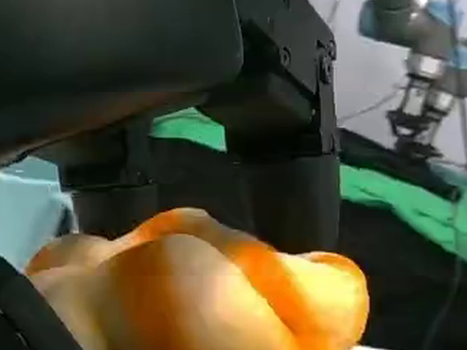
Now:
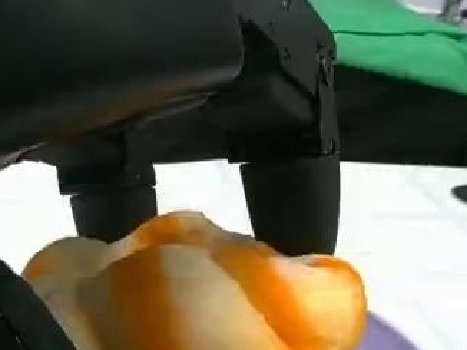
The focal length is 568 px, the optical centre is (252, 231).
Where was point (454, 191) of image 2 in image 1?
out of view
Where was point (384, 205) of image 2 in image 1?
out of view
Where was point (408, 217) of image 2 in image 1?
out of view
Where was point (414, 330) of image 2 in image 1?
out of view
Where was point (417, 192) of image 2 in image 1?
out of view
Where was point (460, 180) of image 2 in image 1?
out of view
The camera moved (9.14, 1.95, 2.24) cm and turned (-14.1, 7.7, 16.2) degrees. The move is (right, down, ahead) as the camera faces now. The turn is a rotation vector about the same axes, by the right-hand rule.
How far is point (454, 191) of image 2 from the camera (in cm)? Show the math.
In image 1: out of view, so can't triangulate
Depth ≈ 52.8 cm
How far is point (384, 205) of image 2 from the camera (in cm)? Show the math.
In image 1: out of view, so can't triangulate
Depth ≈ 48.0 cm
